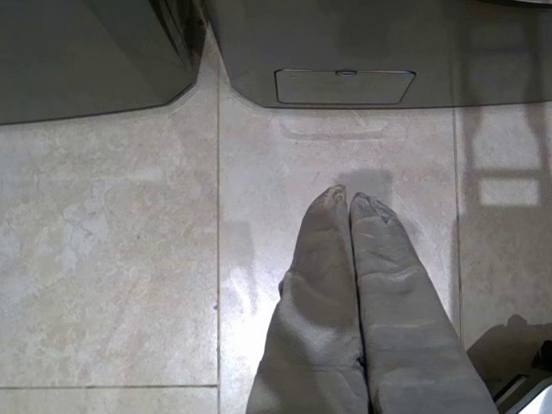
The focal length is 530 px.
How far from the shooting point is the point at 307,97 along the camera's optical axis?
0.702 m

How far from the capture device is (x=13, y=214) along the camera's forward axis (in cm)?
76.0

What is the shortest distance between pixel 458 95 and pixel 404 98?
7.0 cm

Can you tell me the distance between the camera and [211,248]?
74.4 cm

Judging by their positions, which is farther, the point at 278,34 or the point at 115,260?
the point at 115,260

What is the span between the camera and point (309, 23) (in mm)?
511

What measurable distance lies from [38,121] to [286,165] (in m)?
0.355

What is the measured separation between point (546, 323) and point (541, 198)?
175 mm

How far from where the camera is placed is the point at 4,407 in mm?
732

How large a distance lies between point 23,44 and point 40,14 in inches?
2.49

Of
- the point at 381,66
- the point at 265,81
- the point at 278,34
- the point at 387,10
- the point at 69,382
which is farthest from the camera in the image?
the point at 69,382

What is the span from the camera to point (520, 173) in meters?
0.738

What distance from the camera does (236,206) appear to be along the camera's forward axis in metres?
0.752

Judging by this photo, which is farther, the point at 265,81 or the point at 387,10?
the point at 265,81

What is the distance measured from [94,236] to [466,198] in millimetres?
524

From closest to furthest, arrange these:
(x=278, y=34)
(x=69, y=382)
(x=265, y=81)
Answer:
(x=278, y=34) < (x=265, y=81) < (x=69, y=382)

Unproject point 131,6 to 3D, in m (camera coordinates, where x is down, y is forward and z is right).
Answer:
(-0.194, 0.534, -0.138)

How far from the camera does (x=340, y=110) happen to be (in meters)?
0.762

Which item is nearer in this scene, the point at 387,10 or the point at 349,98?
the point at 387,10

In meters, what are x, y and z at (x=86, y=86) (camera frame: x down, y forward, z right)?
(-0.144, 0.660, -0.226)

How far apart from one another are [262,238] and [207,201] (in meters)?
0.094

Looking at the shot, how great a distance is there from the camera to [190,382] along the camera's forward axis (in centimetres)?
71.8

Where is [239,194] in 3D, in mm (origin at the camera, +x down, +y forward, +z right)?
(-17, 754, -50)
